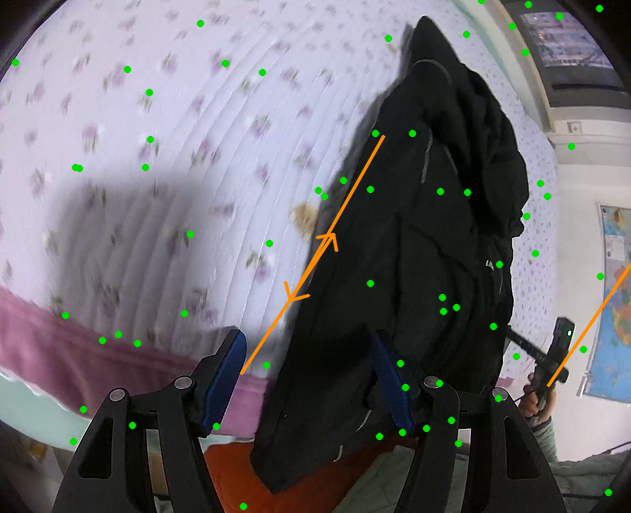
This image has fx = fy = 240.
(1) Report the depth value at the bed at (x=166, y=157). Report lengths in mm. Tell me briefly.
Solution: I'd estimate 102 mm.
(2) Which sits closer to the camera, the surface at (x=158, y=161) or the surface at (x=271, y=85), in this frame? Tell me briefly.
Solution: That would be the surface at (x=158, y=161).
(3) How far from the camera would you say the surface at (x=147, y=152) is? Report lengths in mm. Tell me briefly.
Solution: The camera is 96 mm from the surface at (x=147, y=152).
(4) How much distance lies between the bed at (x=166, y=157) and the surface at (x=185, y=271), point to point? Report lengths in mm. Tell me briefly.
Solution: Around 62 mm, point to point.
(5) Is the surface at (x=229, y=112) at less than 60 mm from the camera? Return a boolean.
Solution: False
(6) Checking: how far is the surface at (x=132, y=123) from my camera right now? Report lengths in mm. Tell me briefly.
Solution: It's roughly 87 mm from the lens.
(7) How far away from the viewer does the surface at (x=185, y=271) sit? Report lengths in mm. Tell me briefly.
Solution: It's about 114 mm away.
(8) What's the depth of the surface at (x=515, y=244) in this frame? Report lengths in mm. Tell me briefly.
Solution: Depth: 541 mm.
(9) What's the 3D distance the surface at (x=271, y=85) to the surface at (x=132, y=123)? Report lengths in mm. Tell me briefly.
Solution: Just about 95 mm.
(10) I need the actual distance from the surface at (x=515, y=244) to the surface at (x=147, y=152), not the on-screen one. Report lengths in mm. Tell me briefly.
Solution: ~832 mm
